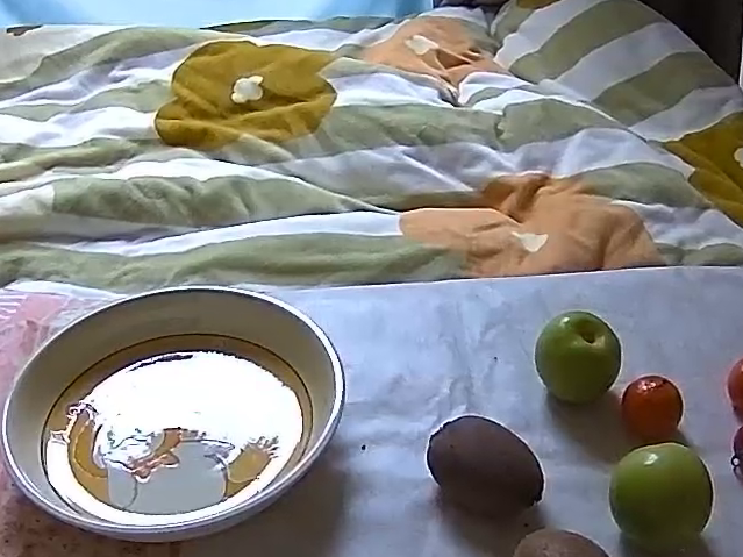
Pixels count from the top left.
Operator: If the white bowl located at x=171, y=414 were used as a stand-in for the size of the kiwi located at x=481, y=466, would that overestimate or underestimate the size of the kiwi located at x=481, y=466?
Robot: Overestimate.
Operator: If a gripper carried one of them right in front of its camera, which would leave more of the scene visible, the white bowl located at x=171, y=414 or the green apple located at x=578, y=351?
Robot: The green apple.
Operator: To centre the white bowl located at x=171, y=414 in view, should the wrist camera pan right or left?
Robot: Left.
